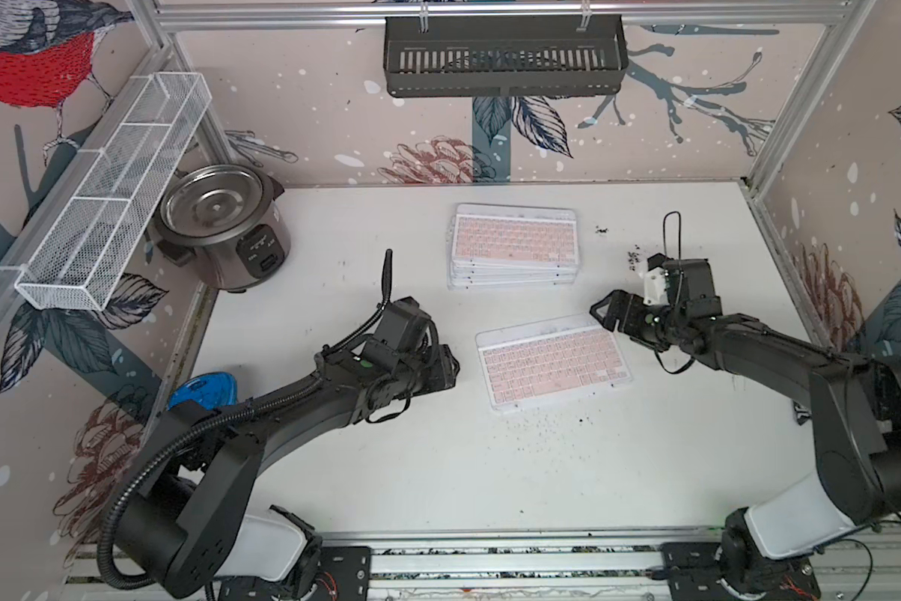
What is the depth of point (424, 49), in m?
0.958
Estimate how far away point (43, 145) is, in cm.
73.7
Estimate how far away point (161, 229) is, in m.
0.943
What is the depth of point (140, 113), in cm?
87.0
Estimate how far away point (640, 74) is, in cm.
107.8
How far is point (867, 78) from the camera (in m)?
1.019
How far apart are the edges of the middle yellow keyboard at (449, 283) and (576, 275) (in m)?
0.248
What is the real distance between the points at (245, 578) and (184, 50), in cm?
88.2
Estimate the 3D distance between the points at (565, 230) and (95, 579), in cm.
93.0
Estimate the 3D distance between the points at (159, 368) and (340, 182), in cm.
52.6
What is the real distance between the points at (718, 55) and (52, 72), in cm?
109.8
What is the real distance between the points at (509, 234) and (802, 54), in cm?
65.3
